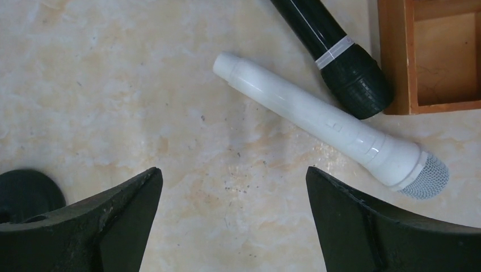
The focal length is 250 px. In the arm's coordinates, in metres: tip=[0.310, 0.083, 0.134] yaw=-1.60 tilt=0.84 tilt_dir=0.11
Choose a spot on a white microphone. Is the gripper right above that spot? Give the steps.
White microphone: pixel (408, 169)
Going straight down, the gripper lands at: (253, 152)
Offset right in the picture ≈ 0.134 m
Offset up in the picture ≈ -0.008 m
Picture right, in the arm's axes = (cos(yaw), sin(yaw)) = (cos(-1.60), sin(-1.60)) = (-0.029, -1.000)
Picture up, in the arm's axes = (-sin(yaw), cos(yaw)) = (1.000, -0.029)
Move = offset right * picture right + offset up * picture up = 0.134 * (-0.029, -1.000) + (-0.008) * (1.000, -0.029) = (-0.012, -0.134) m
Goal = tip + move = (0.310, 0.083) + (-0.012, -0.134) = (0.298, -0.051) m
Length of the move = sqrt((-0.012)^2 + (-0.134)^2) = 0.135 m
Lined up (within 0.02 m)? 0.135 >= 0.02, so no
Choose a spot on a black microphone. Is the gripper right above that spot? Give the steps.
Black microphone: pixel (351, 73)
Going straight down, the gripper lands at: (253, 152)
Offset right in the picture ≈ 0.088 m
Offset up in the picture ≈ 0.073 m
Picture right, in the arm's axes = (cos(yaw), sin(yaw)) = (cos(-1.60), sin(-1.60)) = (-0.029, -1.000)
Picture up, in the arm's axes = (-sin(yaw), cos(yaw)) = (1.000, -0.029)
Move = offset right * picture right + offset up * picture up = 0.088 * (-0.029, -1.000) + 0.073 * (1.000, -0.029) = (0.070, -0.090) m
Goal = tip + move = (0.310, 0.083) + (0.070, -0.090) = (0.380, -0.007) m
Length of the move = sqrt(0.070^2 + (-0.090)^2) = 0.114 m
Lined up (within 0.02 m)? 0.114 >= 0.02, so no
